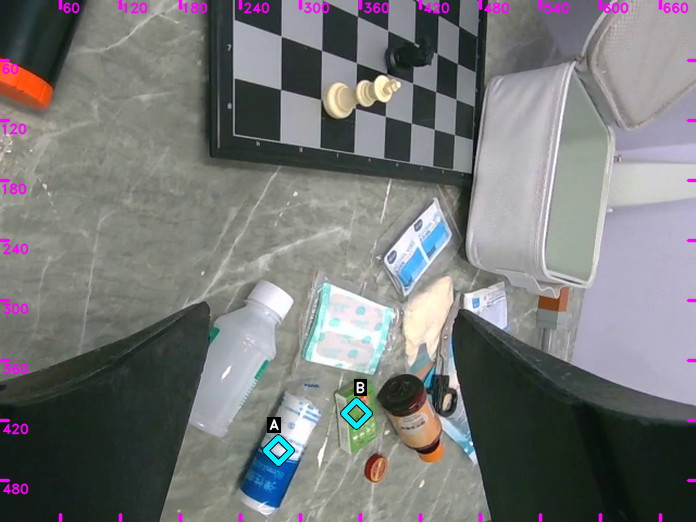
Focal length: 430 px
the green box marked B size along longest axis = 6.2 centimeters
